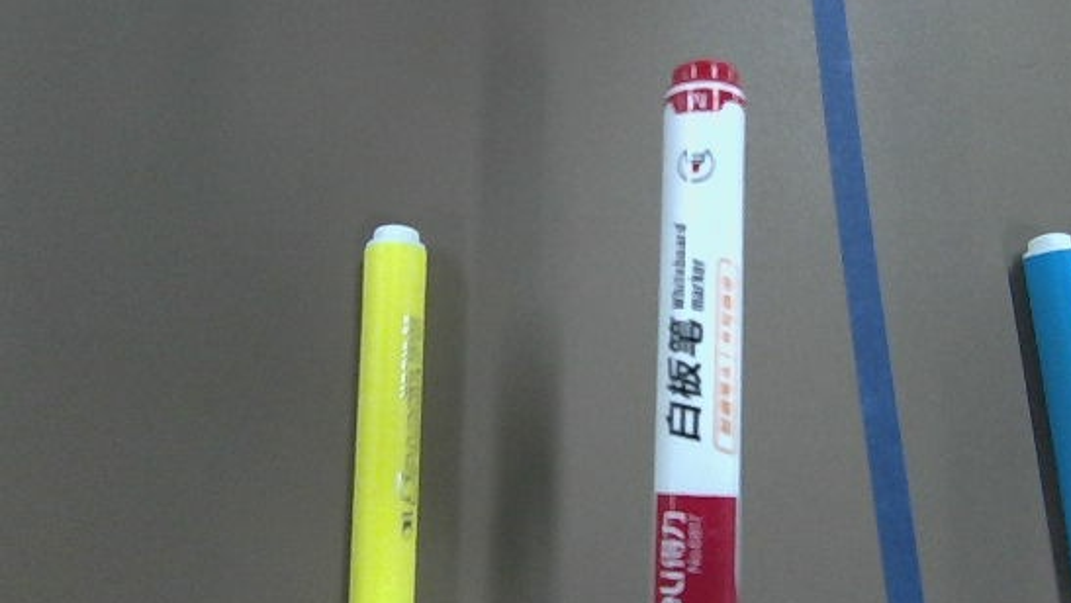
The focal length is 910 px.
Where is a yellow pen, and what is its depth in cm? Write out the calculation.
Position in the image: (394, 284)
Endpoints: (355, 479), (418, 482)
Size in pixels = sqrt((418 - 355)^2 + (482 - 479)^2) = 63 px
Physical size ≈ 1.5 cm
Distance = focal length * physical size / size in pixels = 910 * 1.5 / 63 = 21.7 cm
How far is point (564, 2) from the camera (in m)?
0.268
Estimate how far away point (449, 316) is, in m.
0.243
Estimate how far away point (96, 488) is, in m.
0.225
